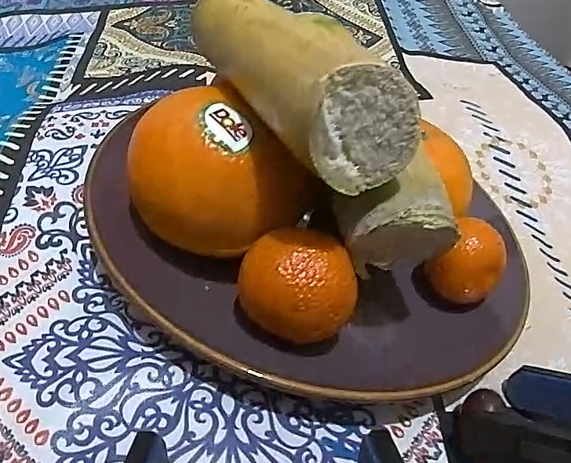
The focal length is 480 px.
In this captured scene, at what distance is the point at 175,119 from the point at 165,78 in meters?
0.138

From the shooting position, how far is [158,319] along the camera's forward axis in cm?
13.6

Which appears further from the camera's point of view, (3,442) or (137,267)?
(137,267)

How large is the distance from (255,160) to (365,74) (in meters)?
0.048

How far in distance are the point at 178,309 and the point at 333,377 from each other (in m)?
0.052

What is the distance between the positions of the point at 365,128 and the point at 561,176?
0.227 m

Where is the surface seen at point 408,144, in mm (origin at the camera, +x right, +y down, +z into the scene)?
(32, -24, 125)

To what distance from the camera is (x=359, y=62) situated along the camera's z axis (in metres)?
0.109

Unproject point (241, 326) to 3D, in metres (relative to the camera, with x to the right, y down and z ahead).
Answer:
(-0.014, 0.031, 0.154)

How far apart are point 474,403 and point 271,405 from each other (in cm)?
6.9

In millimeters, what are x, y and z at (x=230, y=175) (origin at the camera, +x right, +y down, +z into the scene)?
(-16, -17, 144)

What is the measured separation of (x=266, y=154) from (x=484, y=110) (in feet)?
0.762

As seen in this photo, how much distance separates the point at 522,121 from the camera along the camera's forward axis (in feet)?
1.014

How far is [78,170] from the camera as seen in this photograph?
201 millimetres

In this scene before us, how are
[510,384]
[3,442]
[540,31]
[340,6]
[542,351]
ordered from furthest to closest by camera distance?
1. [540,31]
2. [340,6]
3. [542,351]
4. [510,384]
5. [3,442]

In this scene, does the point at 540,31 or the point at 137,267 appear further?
the point at 540,31

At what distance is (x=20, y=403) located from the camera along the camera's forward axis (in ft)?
0.416

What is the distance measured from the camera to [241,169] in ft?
0.475

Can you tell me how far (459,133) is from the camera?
29.3 centimetres

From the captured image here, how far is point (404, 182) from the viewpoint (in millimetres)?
139

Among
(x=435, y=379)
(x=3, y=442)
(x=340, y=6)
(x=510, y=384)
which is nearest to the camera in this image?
(x=3, y=442)

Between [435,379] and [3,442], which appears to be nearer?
[3,442]

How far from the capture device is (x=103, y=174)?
0.180 metres
